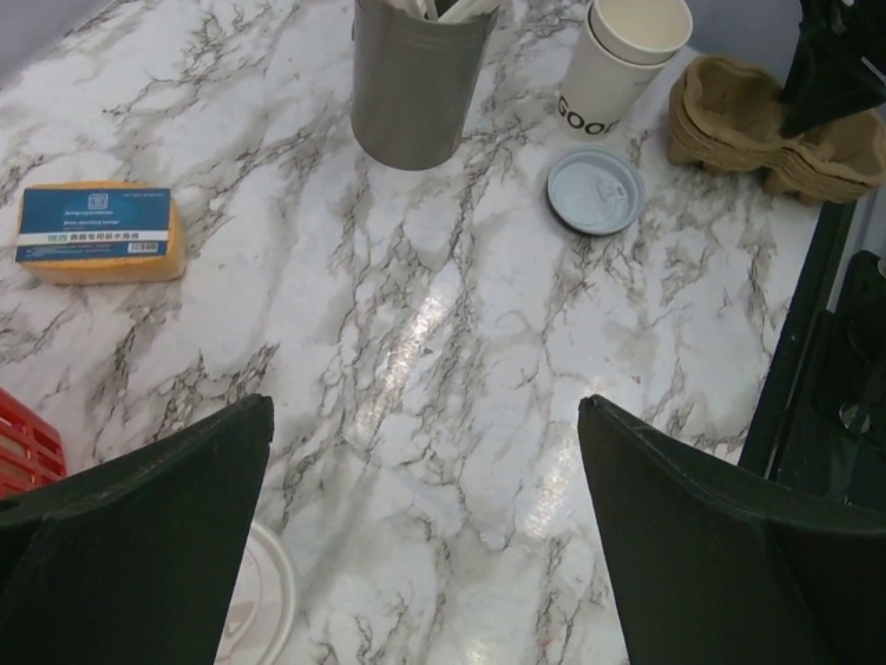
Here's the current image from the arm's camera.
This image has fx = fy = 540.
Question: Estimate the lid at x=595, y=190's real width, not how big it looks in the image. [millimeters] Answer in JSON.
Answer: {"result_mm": 91}

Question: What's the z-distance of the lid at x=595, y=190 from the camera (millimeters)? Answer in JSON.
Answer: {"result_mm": 520}

